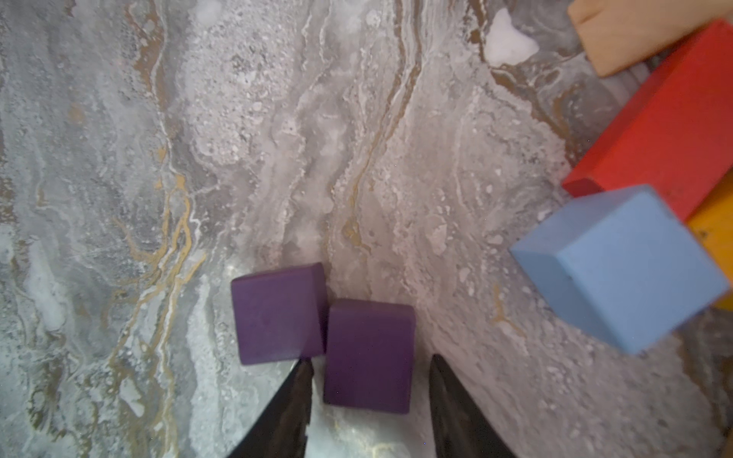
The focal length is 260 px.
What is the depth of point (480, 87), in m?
0.100
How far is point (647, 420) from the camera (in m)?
0.090
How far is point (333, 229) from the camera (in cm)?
10.4
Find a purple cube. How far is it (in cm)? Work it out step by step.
Location: (370, 352)
Endpoints: (326, 352), (413, 359)
Apparent size = sqrt((413 - 326)^2 + (359 - 352)^2) = 87 px
Actual size: about 2.9 cm
Distance from the camera = focal length * actual size / apparent size = 260 * 2.9 / 87 = 8.7 cm
